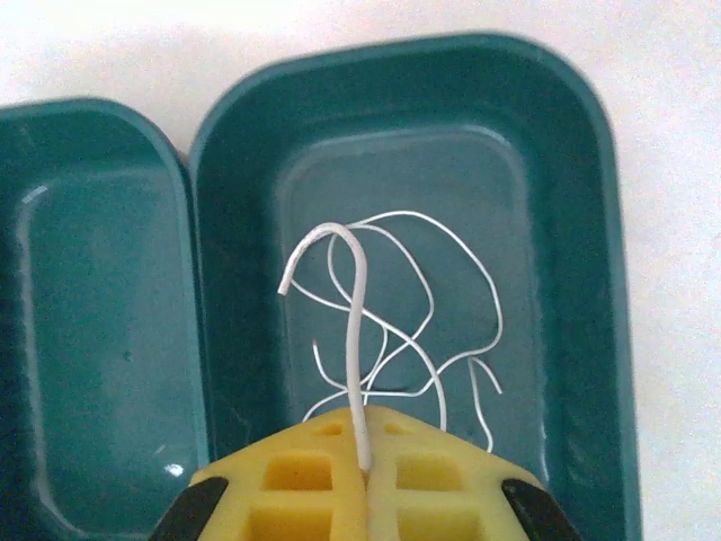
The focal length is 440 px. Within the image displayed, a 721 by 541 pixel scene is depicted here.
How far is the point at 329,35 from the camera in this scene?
0.769 feet

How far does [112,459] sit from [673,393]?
30.5 cm

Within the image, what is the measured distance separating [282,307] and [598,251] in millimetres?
150

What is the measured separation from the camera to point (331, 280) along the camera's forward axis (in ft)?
0.762

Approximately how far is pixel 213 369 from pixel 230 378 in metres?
0.015

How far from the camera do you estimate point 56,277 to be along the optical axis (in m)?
0.259

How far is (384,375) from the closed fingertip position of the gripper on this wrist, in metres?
0.138

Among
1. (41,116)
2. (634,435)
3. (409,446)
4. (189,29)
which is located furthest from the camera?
(189,29)

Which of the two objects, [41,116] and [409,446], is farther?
[41,116]

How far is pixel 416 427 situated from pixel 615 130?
20.3 cm

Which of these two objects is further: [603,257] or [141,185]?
[141,185]

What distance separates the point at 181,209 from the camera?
0.577 ft

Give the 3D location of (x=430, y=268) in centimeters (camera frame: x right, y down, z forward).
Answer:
(3.7, -0.1, 22.6)

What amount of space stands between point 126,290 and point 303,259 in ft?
0.349

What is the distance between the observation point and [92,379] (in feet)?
0.843

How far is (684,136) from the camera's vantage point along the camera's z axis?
21.0cm

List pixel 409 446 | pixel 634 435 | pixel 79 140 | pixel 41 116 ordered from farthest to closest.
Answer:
pixel 79 140, pixel 41 116, pixel 634 435, pixel 409 446

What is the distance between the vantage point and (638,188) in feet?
0.703

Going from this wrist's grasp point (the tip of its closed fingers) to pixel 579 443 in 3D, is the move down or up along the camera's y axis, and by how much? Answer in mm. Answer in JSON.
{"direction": "down", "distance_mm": 41}

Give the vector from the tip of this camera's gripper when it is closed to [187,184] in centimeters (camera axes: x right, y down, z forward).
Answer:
(-7.0, -6.8, 8.4)

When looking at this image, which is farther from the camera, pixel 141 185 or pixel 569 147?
pixel 141 185

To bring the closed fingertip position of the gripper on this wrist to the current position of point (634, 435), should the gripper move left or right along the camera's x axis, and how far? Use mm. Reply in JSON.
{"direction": "right", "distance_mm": 97}

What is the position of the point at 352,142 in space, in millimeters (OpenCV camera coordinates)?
(-3, -66, 227)

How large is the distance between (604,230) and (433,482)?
0.125 metres

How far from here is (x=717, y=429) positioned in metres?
0.212

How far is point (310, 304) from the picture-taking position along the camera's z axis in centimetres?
23.4

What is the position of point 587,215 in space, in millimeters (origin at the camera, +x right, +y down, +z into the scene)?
(88, -21, 169)
